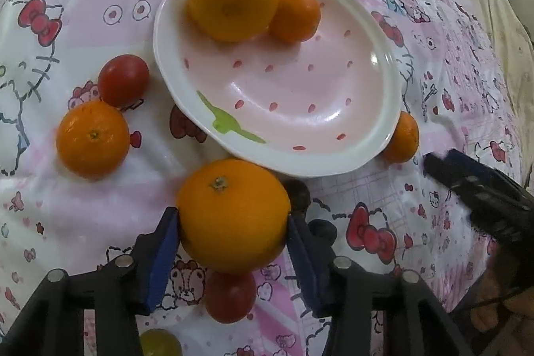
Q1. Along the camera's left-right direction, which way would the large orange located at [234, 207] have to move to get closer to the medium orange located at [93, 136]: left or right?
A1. left

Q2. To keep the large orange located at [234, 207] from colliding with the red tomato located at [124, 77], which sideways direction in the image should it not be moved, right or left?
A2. left

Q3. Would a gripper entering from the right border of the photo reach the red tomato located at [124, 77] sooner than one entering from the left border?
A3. no

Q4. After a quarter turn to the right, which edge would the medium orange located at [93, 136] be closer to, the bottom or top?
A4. top

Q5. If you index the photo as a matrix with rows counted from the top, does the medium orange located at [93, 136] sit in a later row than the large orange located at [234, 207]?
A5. no

